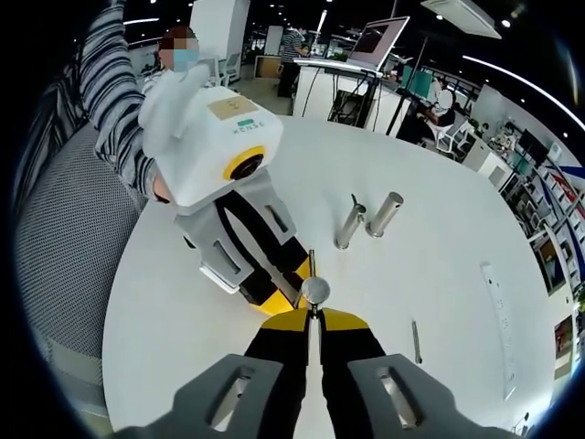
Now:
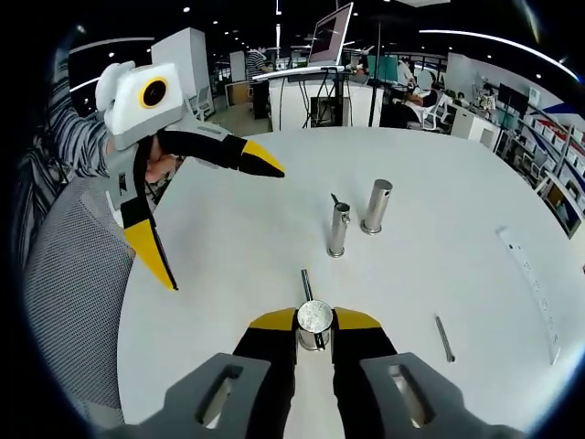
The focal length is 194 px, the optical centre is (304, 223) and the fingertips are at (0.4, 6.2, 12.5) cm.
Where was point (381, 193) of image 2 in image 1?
[392, 204]
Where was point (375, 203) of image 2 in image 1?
[384, 212]
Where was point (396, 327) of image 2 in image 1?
[378, 324]
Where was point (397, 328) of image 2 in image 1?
[378, 324]
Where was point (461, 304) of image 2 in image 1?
[436, 317]
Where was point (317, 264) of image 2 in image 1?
[323, 250]
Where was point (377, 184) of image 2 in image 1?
[391, 196]
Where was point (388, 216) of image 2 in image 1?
[392, 224]
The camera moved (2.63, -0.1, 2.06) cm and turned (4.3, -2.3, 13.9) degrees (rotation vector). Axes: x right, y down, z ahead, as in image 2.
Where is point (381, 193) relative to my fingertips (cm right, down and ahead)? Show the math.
Match in image 1: (392, 204)
Lens distortion: too large to triangulate
Depth by eye ≈ 18.2 cm
Right of the camera ≈ 7.7 cm
Down from the camera ≈ -3.0 cm
Offset = (right, down, depth) − fingertips = (7.7, -3.0, 18.2) − (0.4, 6.2, 12.5) = (7.3, -9.2, 5.7) cm
Between the fingers? no
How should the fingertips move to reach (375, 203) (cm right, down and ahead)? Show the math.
Match in image 1: (384, 212)
Lens distortion: too large to triangulate
Depth by eye ≈ 19.4 cm
Right of the camera ≈ 7.5 cm
Down from the camera ≈ -2.1 cm
Offset = (right, down, depth) − fingertips = (7.5, -2.1, 19.4) − (0.4, 6.2, 12.5) = (7.1, -8.3, 6.9) cm
Between the fingers? no
